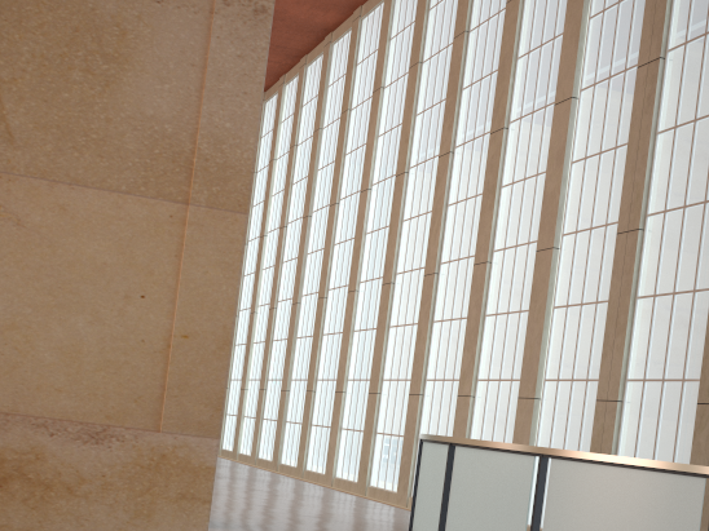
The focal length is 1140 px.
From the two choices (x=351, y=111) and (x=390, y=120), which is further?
(x=351, y=111)

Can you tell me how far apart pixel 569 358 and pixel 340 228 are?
1779cm

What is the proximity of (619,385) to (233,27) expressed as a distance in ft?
49.6

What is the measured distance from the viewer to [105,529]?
9.80 metres

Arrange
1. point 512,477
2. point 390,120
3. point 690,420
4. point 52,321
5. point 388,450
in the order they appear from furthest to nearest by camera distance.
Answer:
point 390,120, point 388,450, point 690,420, point 512,477, point 52,321

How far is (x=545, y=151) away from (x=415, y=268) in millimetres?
7482

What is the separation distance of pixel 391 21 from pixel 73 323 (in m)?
32.2

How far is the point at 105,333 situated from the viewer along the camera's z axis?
1000cm

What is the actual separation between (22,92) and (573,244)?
1836 centimetres

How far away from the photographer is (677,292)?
22537 mm

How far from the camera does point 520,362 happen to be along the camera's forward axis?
27854mm

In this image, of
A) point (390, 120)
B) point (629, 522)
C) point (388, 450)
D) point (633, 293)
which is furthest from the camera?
point (390, 120)

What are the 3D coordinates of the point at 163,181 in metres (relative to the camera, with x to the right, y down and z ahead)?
(-1.71, -0.75, 10.32)

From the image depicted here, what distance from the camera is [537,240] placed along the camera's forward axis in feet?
91.5

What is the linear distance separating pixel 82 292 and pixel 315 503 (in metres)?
15.6

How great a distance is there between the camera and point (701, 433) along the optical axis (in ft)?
68.3

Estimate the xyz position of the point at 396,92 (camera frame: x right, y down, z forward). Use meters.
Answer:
(1.34, -5.67, 39.20)

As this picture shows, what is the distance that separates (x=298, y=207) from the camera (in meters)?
48.1

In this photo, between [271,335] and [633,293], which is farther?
[271,335]

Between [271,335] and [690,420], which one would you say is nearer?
[690,420]

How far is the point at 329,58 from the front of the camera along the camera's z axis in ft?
154

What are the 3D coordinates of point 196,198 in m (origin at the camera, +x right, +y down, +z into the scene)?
(-1.43, -0.60, 10.38)

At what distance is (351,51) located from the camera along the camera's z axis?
4426 cm
